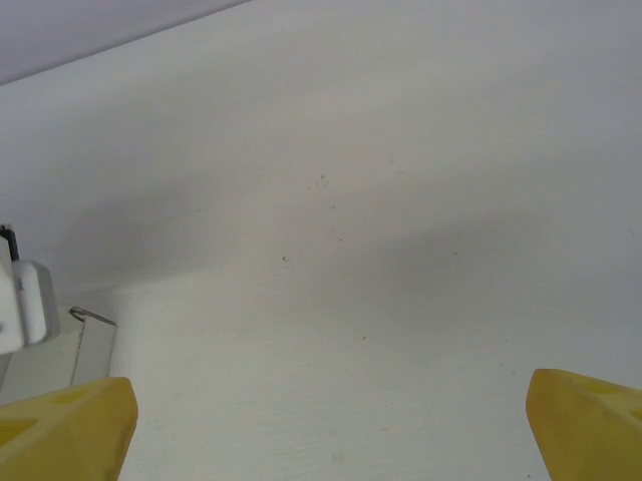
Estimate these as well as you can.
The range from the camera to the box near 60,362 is twelve inches.
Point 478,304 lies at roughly ten inches from the camera.
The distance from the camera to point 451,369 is nine inches.
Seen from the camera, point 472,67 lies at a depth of thirteen inches.
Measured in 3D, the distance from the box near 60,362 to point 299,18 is fifteen inches.
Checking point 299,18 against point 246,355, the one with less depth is point 246,355.
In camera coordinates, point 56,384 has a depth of eleven inches.
